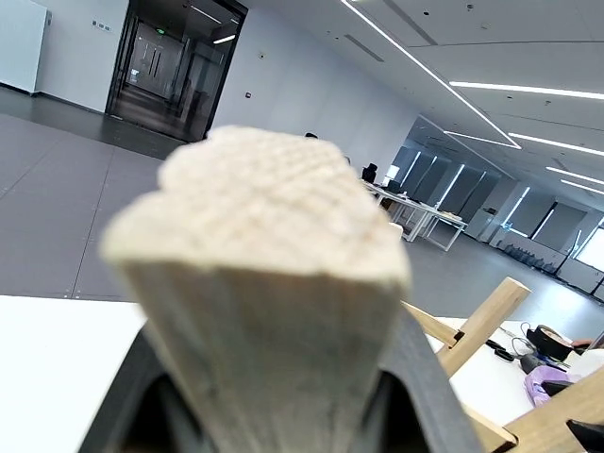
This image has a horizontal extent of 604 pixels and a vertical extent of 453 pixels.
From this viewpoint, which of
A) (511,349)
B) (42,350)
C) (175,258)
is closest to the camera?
(175,258)

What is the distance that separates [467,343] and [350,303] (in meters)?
0.351

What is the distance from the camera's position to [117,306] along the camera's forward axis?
1.238 feet

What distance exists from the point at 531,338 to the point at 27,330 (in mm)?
1165

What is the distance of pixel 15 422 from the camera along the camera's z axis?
22.1 cm

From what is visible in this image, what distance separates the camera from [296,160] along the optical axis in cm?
6.2

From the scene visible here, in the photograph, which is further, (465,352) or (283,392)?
(465,352)

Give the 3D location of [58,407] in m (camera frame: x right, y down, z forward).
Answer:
(-0.210, 0.148, 0.246)

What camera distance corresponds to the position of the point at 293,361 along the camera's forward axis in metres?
0.051

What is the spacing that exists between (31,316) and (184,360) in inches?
15.21

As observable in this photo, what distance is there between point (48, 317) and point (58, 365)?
72 mm

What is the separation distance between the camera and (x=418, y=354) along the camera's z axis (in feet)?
0.180

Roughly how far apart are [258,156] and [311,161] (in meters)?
0.012

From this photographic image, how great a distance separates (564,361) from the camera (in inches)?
33.53

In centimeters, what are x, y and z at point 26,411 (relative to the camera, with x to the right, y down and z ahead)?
(-22.8, 14.5, 23.3)

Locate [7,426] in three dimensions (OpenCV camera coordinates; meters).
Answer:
(-0.231, 0.149, 0.216)

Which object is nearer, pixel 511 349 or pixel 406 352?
pixel 406 352

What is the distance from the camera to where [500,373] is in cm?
65.9

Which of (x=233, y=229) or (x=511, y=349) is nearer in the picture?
(x=233, y=229)

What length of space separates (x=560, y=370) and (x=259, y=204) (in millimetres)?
947

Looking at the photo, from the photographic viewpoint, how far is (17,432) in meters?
0.216

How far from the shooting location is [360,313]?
0.163ft

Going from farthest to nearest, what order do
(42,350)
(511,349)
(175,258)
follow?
(511,349) → (42,350) → (175,258)
